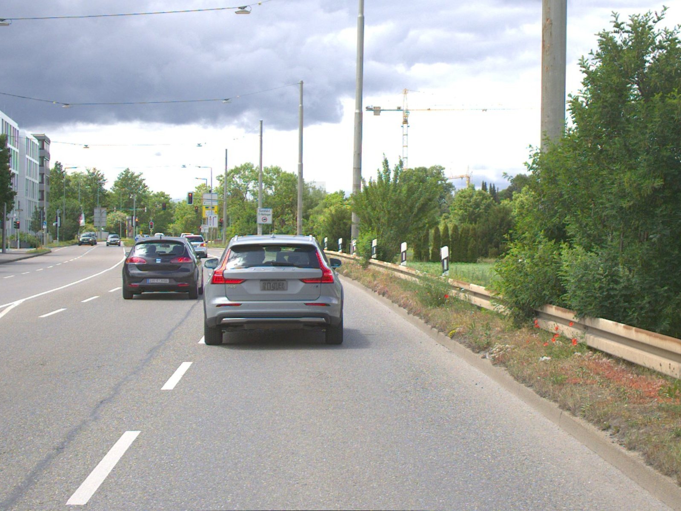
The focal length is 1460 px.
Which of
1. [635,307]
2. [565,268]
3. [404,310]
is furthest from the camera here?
[404,310]

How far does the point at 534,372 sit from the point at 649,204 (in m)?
1.89

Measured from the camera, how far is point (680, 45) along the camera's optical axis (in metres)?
13.5

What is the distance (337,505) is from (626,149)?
22.1 ft

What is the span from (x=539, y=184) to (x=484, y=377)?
2799mm

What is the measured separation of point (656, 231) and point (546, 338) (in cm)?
329

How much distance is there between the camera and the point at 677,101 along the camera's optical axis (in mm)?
13343

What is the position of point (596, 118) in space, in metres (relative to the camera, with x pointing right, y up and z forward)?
(2.41, 1.28, 13.80)

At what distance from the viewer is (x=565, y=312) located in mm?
16071

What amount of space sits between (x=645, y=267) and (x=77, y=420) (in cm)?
549

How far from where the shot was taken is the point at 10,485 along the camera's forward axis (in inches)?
346

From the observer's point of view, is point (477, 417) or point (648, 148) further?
point (648, 148)

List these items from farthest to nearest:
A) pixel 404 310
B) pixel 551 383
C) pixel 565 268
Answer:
pixel 404 310, pixel 565 268, pixel 551 383

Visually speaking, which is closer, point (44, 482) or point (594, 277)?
point (44, 482)

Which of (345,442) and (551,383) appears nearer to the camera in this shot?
(345,442)

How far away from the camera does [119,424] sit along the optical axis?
11562 mm

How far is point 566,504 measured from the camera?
8.34 meters

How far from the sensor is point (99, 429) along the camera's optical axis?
36.9 feet

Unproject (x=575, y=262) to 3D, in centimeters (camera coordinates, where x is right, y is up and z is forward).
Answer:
(234, -6, 1454)

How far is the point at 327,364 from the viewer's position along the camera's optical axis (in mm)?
17052

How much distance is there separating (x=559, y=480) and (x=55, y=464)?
3.30 meters

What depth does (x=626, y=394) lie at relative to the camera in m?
11.6

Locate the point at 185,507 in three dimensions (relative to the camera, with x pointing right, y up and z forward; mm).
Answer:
(-864, -1398, 8122)
